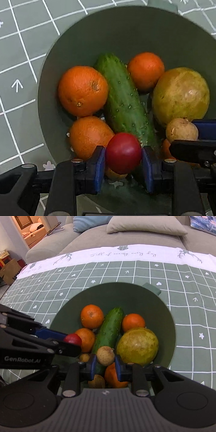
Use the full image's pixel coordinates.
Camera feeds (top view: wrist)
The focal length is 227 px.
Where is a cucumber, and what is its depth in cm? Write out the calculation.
Location: (123, 98)
Edges: (105, 113), (140, 97)
Apparent span = √((140 − 105)² + (113 − 97)²) = 38 px
Physical span ≈ 3.7 cm
Depth = focal length × physical span ÷ apparent span = 227 × 3.7 ÷ 38 = 22.1 cm
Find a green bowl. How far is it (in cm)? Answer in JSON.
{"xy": [155, 28], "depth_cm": 22.9}
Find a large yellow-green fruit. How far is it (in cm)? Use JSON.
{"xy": [181, 97], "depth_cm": 20.2}
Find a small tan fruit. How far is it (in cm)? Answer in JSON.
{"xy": [181, 130], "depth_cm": 17.0}
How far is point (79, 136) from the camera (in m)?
0.19
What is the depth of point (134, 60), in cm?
23.5
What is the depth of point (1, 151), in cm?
19.8
